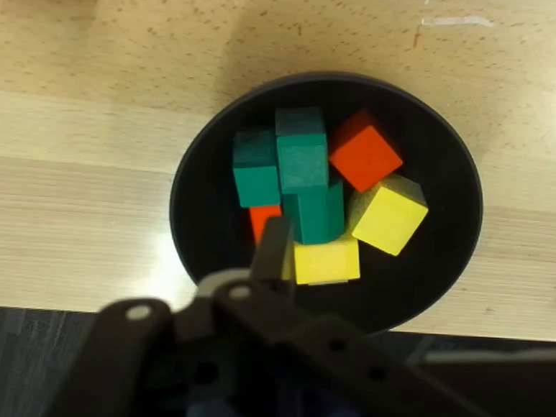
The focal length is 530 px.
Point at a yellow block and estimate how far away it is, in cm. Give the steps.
Position in the image: (388, 210)
Edge pixels: (370, 245), (402, 177)
Size in pixels = √((402 − 370)² + (245 − 177)²) = 75 px
Physical size ≈ 4.6 cm
Depth = focal length × physical size / size in pixels = 530 × 4.6 / 75 = 32.5 cm
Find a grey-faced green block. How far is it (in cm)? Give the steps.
Position in the image: (299, 122)
Edge pixels: (299, 109), (305, 190)
Size in pixels = √((305 − 299)² + (190 − 109)²) = 81 px
Physical size ≈ 4.8 cm
Depth = focal length × physical size / size in pixels = 530 × 4.8 / 81 = 31.4 cm
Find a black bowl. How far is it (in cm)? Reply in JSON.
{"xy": [404, 282], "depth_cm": 33.6}
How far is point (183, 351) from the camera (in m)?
0.11
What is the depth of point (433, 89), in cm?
32.2
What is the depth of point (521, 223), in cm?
37.2
